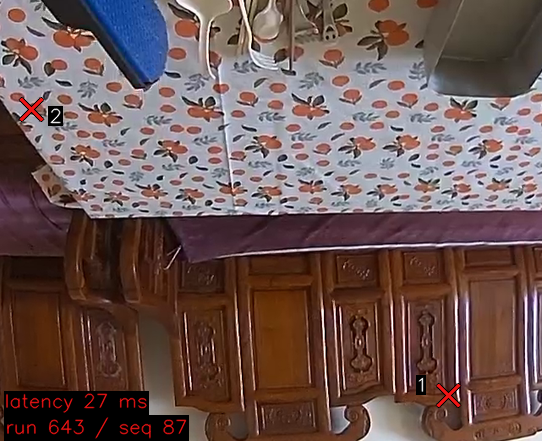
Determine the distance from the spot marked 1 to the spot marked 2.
1484 mm

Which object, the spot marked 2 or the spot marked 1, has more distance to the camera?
The spot marked 1, I'd say.

